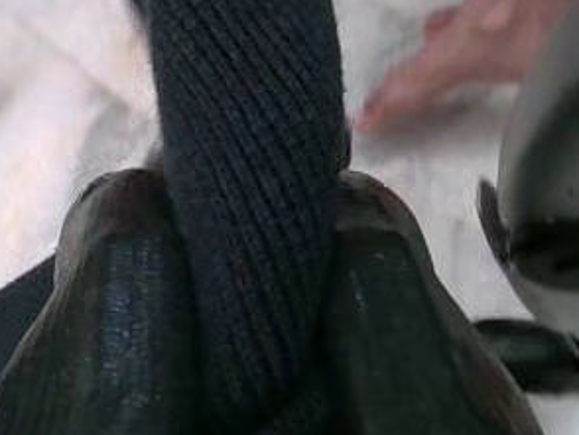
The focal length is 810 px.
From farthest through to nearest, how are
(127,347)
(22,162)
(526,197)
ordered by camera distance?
(22,162)
(526,197)
(127,347)

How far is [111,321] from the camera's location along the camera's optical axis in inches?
2.38

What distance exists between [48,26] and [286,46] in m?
1.161

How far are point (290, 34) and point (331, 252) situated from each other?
0.063ft

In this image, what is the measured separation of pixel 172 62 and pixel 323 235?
0.020 meters

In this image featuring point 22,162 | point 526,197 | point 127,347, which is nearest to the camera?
point 127,347

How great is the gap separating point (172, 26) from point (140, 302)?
0.024m

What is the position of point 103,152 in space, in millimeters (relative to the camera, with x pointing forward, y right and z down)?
(1017, -245, -86)

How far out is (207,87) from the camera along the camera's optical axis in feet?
0.215

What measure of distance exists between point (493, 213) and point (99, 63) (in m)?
0.707

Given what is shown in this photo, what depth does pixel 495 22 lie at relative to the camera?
2.817ft

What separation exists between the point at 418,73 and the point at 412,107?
0.043 metres

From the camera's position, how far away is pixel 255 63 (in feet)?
0.215

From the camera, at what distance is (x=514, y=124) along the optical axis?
0.445 meters

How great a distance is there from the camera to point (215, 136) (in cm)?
6.6

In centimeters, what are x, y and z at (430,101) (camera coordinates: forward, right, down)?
(95.3, 16.2, -13.8)

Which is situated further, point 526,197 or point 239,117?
point 526,197

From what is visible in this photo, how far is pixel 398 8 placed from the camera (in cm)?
108.4

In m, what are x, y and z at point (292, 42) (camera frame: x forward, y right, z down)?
(0.067, 0.000, -0.015)

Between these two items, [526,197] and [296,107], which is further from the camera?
[526,197]

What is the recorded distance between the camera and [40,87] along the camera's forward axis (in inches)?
42.67

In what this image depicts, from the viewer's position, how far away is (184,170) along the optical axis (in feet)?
0.222

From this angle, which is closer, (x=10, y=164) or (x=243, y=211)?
(x=243, y=211)
